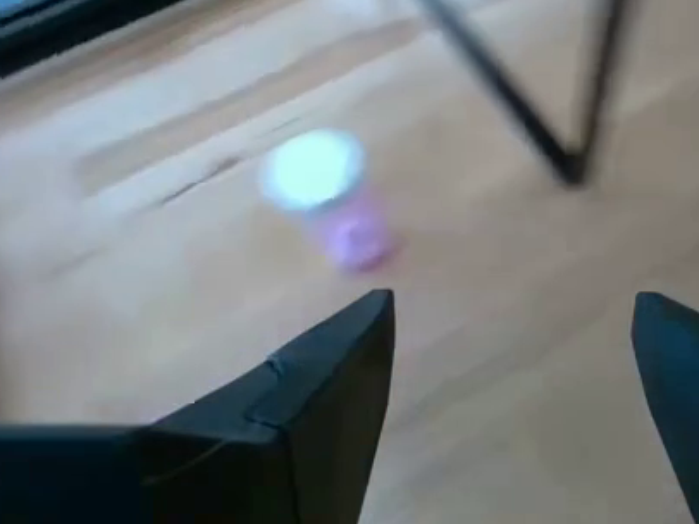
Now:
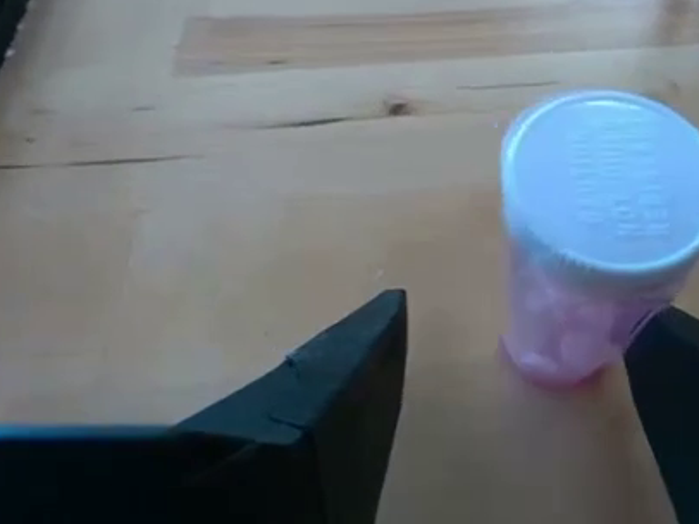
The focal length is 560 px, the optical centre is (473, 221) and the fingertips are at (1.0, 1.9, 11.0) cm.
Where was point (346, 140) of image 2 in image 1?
[202, 196]
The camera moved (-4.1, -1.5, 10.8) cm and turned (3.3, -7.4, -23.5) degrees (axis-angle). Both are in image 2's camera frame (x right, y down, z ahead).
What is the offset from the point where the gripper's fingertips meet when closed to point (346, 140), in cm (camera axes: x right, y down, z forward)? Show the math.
Same point in image 1: (202, 196)
Lens distortion: small
With the camera's turn undone = (202, 196) rotated by (-3.3, 7.4, 23.5) degrees = (310, 142)
Shift in x = 310 − 346 = -36 px
Pixels from centre = 310 − 473 = -163 px
Depth = (focal length × move right − pixels from centre × move ahead) ÷ shift = (560 × (-4.1) − (-163) × 10.8) ÷ (-36) = (-2296 − (-1760.4)) ÷ (-36) = -535.6 ÷ (-36) = 14.9 cm
Right of the camera = (x − centre x) × depth ÷ focal length = (346 − 473) × 14.9 ÷ 560 = -3.4 cm
Down from the camera = (y − centre y) × depth ÷ focal length = (140 − 221) × 14.9 ÷ 560 = -2.2 cm
From the fingertips = (right, down, depth) − fingertips = (-3.4, -2.2, 14.9) − (1.0, 1.9, 11.0) = (-4.4, -4.1, 3.9) cm
Between the fingers? no
